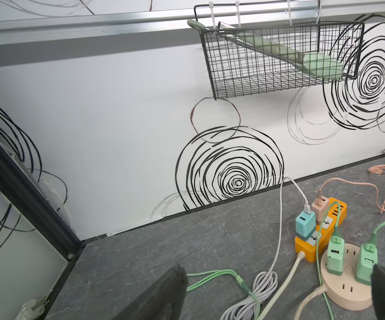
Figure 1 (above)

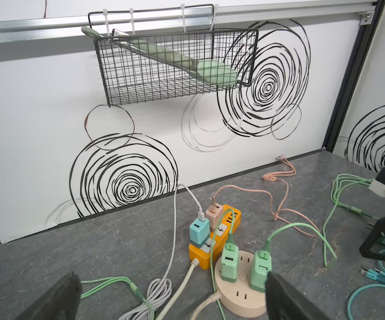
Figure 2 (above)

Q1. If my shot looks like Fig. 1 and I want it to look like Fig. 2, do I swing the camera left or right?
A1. right

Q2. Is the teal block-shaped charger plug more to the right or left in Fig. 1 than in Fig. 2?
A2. right

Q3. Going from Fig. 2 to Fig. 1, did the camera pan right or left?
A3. left

